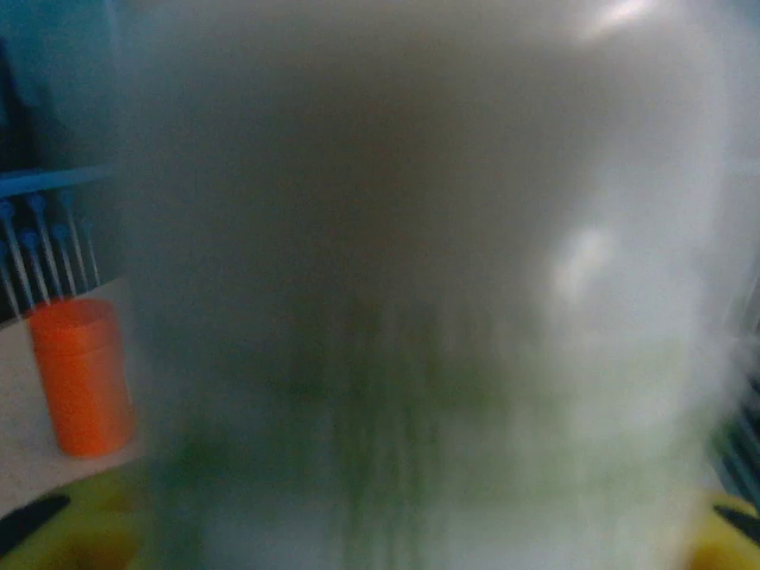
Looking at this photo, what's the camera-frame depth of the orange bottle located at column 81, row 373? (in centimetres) 31.4
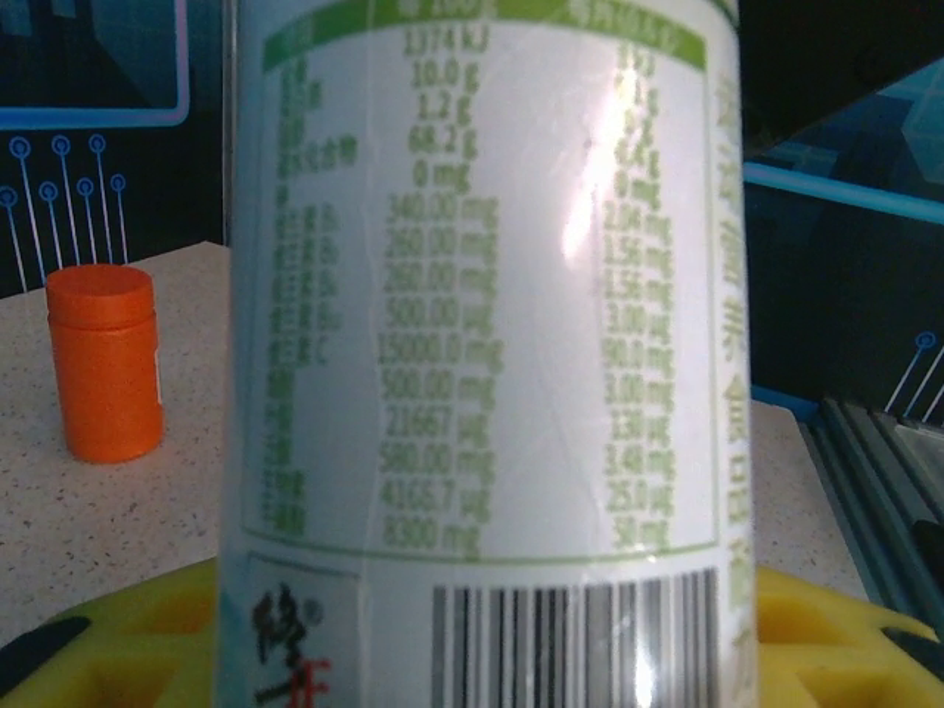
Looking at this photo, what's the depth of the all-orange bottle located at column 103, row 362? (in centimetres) 31.2
